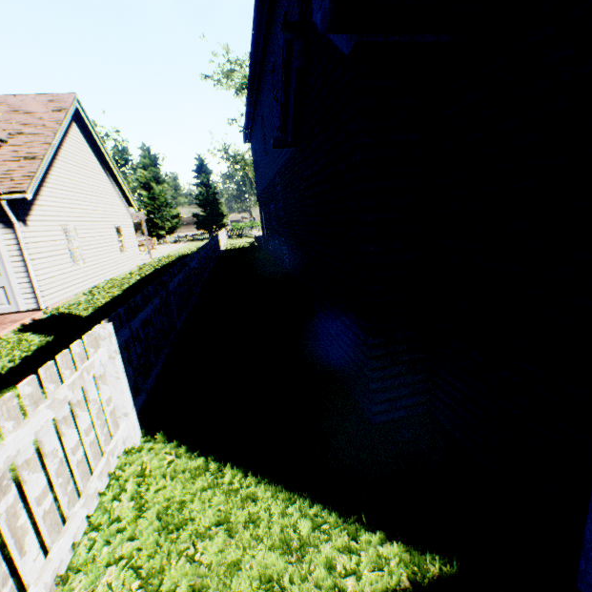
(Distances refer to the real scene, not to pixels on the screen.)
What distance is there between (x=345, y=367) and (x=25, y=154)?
12475 millimetres

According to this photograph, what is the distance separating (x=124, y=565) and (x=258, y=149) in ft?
51.3

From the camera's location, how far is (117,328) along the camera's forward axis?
10.8 ft

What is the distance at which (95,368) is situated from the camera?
104 inches

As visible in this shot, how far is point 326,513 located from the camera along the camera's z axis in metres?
2.23

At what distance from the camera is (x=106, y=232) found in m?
14.9

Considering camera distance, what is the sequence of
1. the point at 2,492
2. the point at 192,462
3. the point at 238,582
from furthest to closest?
the point at 192,462
the point at 238,582
the point at 2,492

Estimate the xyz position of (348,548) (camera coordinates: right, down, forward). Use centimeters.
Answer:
(34, 163, 197)

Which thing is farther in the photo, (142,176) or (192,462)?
(142,176)

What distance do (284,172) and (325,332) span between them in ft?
20.6

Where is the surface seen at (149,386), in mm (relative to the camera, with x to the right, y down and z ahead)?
(-1831, 1131, 3857)

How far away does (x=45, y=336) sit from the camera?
23.0 ft

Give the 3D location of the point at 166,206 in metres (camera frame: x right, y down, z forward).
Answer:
(-18.88, -13.16, 44.80)

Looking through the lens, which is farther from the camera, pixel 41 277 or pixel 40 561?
pixel 41 277

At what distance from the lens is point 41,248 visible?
990cm

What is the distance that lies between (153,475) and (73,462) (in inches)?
29.0

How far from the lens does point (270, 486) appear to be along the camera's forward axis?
2.50 m

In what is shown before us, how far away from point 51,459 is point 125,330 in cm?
155

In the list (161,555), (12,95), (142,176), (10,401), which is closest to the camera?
(10,401)

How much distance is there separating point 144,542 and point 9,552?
43.6 inches

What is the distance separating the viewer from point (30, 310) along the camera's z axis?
10049 millimetres

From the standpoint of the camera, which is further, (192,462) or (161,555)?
(192,462)

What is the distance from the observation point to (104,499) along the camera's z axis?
258cm
